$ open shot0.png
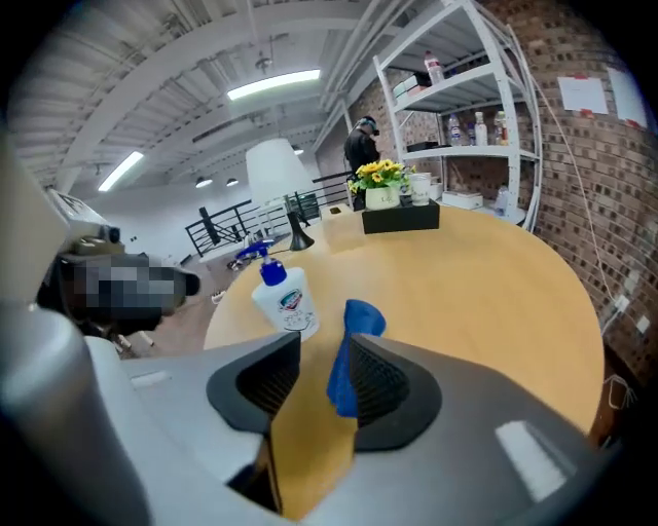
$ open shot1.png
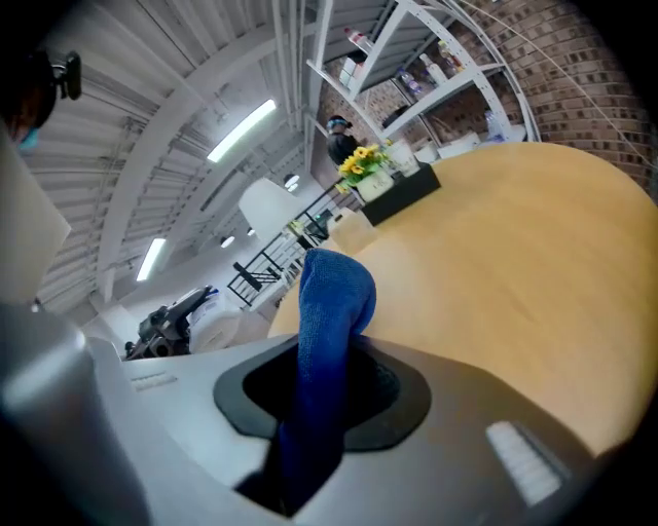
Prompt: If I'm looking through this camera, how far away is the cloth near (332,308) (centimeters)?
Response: 8 centimeters

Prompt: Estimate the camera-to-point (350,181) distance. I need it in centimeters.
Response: 53 centimeters

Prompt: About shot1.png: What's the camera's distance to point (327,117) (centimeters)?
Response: 231 centimeters

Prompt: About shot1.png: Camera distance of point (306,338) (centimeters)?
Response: 8 centimeters

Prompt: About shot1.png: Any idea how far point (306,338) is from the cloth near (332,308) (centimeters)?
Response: 2 centimeters

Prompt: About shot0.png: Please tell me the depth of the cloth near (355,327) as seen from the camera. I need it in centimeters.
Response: 20 centimeters

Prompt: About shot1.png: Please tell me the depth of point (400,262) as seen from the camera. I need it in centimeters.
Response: 29 centimeters

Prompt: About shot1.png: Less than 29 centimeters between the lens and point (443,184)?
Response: nope

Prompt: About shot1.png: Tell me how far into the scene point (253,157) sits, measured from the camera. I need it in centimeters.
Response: 302 centimeters

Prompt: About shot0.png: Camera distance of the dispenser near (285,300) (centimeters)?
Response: 19 centimeters

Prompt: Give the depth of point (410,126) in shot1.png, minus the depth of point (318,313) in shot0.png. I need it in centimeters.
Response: 100 centimeters

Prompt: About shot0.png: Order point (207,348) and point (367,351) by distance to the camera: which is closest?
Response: point (367,351)

